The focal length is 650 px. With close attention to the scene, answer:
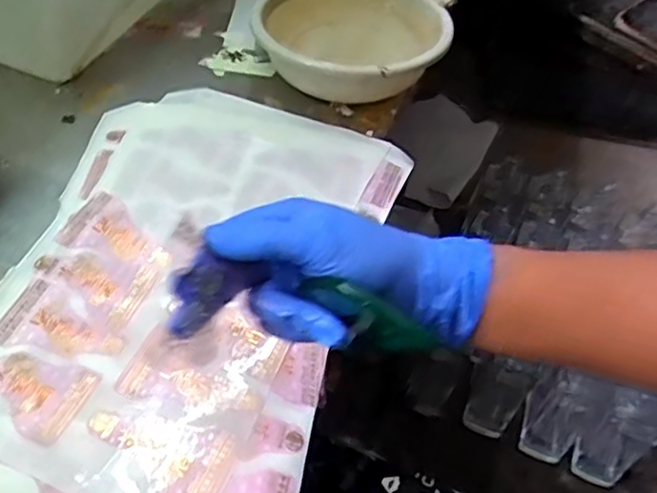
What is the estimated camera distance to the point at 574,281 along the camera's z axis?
37.1 centimetres

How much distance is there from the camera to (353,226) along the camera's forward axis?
345 millimetres

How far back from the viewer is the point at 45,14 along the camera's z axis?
0.549m

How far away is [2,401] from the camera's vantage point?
413mm

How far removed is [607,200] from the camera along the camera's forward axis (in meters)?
1.097

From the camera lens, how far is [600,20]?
6.020 feet

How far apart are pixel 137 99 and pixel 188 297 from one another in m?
0.363

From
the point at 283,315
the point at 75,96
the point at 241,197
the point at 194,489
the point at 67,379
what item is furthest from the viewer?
the point at 75,96

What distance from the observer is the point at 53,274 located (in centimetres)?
48.5

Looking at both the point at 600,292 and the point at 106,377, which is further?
the point at 106,377

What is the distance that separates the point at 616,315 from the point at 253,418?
0.725ft

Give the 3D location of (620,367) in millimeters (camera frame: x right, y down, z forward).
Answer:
(160, 66, 380)

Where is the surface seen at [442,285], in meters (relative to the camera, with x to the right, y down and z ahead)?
(0.059, 0.020, 0.349)

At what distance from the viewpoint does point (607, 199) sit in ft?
3.609

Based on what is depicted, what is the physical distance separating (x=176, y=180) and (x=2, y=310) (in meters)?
0.173

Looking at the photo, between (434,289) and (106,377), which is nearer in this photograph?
(434,289)

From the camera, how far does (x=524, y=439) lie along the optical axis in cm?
96.3

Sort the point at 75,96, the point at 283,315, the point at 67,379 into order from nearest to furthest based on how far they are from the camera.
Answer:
1. the point at 283,315
2. the point at 67,379
3. the point at 75,96

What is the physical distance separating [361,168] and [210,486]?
311 millimetres

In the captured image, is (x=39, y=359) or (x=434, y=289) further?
(x=39, y=359)

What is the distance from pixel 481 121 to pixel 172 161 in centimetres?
120.8

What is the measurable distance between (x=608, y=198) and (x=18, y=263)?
3.035ft

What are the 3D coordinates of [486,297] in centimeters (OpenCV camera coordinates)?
(8.3, 2.6, 35.6)
